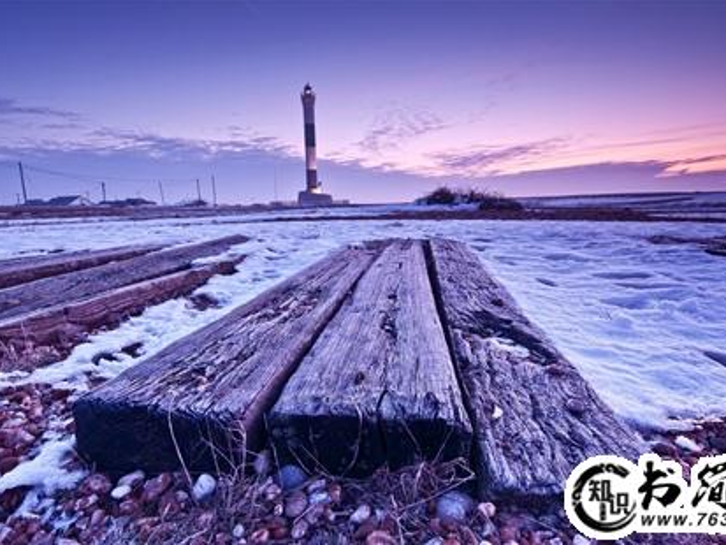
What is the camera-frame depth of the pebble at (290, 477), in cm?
111.5
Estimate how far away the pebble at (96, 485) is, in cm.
114.7
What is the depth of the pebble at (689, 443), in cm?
138.3
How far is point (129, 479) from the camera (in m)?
1.142
